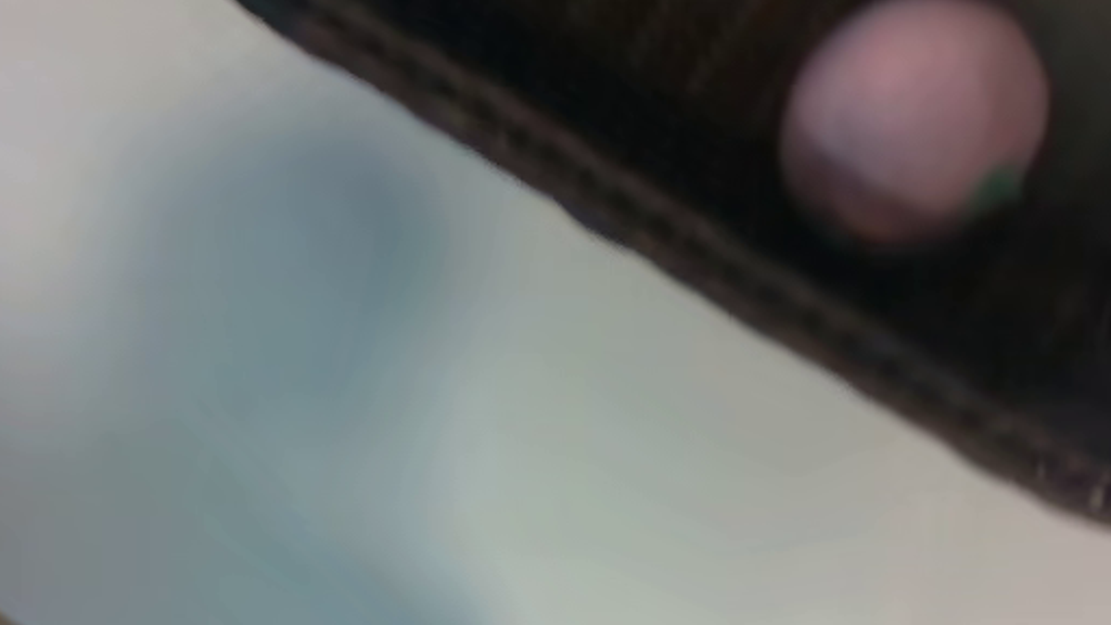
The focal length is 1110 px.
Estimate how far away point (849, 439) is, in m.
0.357
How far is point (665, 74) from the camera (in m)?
0.334
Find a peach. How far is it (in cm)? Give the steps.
Location: (908, 111)
Opposite edges: (846, 19), (976, 214)
Span in the image = √((976 - 846)² + (214 - 19)²) = 234 px
Physical span ≈ 6.0 cm
Distance = focal length · physical span / span in the image = 1110 · 6.0 / 234 = 28.5 cm
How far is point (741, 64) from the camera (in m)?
0.330
